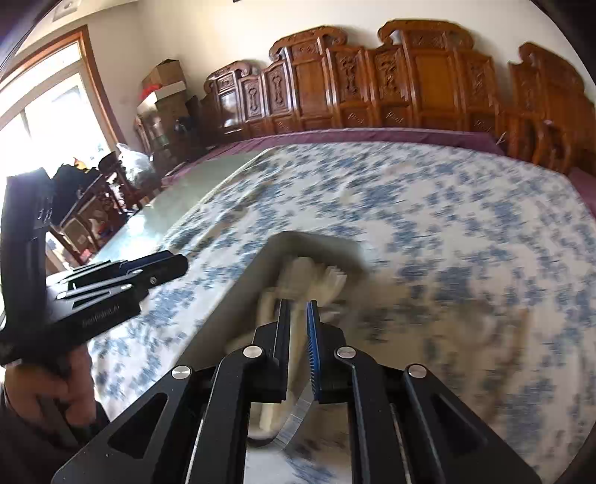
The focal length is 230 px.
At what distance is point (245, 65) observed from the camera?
118.5 cm

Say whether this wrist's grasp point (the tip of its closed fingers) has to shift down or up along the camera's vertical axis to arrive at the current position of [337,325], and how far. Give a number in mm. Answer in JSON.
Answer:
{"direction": "down", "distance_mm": 38}

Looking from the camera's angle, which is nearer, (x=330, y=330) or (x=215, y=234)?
(x=330, y=330)

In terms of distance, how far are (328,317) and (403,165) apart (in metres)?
0.378

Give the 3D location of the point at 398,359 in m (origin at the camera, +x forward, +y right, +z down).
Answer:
(0.177, 0.092, 0.098)

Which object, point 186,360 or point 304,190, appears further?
point 304,190

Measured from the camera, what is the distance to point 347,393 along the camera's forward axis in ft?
0.217

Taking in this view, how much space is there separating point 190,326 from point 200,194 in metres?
0.447

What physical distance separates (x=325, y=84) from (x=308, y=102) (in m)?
0.161

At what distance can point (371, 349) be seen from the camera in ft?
0.631

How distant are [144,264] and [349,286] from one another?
0.678 ft

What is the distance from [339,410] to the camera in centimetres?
15.8

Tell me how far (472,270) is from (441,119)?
41.69 inches

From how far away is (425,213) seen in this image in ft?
1.004

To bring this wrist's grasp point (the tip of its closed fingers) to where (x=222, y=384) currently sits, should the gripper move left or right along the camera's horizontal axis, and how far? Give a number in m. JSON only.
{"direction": "left", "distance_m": 0.024}

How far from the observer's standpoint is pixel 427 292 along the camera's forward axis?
0.711 ft

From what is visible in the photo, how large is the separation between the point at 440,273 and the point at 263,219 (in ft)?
0.971

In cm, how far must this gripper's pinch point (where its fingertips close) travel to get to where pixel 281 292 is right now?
12.6

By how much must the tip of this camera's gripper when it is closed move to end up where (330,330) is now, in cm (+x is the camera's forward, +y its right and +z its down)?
(-3.0, 1.4, -0.1)

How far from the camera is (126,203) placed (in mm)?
1168

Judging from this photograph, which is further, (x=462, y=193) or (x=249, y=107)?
(x=249, y=107)

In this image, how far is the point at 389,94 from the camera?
0.916 metres

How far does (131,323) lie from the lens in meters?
0.289

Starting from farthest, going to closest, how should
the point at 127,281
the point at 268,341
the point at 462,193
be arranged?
the point at 462,193 → the point at 127,281 → the point at 268,341

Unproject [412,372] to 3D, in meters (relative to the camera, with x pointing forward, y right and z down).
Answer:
(0.065, 0.041, 0.043)

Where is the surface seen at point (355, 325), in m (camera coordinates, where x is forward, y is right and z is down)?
(0.214, 0.058, 0.074)

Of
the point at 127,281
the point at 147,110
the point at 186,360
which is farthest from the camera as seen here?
the point at 147,110
